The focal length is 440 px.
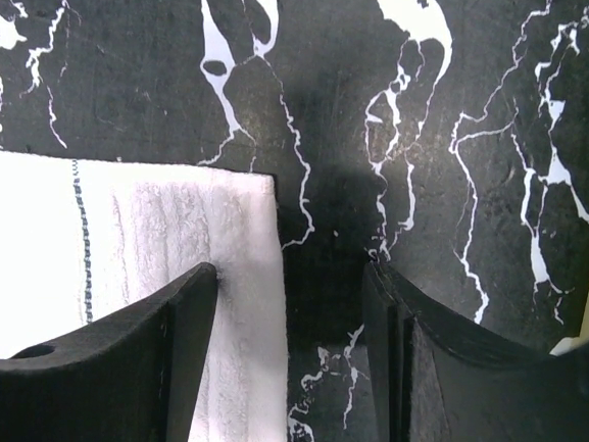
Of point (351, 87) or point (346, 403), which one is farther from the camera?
point (346, 403)

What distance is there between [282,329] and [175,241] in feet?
0.158

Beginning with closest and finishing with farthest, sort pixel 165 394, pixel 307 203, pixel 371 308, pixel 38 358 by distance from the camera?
pixel 38 358
pixel 165 394
pixel 371 308
pixel 307 203

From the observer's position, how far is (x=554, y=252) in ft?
0.484

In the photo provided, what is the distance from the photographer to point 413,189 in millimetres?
146

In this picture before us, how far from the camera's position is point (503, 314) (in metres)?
0.153

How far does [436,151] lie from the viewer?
0.469 ft

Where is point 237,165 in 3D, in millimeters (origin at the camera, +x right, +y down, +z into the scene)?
(-19, -18, 147)

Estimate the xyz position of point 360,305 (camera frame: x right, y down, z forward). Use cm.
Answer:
(2.3, 3.0, 15.5)

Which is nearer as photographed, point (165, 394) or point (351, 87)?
point (165, 394)

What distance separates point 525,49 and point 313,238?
0.296 ft

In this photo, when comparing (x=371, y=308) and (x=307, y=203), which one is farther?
(x=307, y=203)

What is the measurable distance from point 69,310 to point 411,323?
0.126 m

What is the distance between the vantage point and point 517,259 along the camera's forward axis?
0.488 ft

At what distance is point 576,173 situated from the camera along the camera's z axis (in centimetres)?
14.2

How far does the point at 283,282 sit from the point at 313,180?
0.122 ft

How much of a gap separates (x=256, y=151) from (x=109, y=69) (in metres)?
0.053

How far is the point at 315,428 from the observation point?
0.165m

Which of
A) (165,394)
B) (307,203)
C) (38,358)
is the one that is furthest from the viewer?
(307,203)

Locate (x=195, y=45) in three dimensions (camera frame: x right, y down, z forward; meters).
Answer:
(-0.031, -0.055, 0.140)

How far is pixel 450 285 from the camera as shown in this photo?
152mm

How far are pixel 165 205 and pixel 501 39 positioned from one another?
121 mm

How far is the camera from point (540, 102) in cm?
13.8
